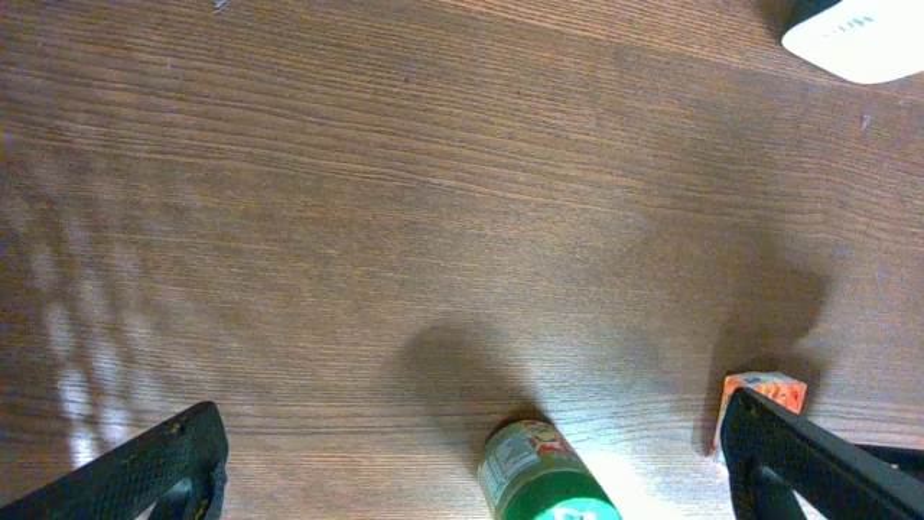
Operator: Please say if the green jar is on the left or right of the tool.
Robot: right
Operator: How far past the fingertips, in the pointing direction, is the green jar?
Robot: 10.6 centimetres
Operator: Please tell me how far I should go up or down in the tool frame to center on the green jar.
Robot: 15.3 centimetres down
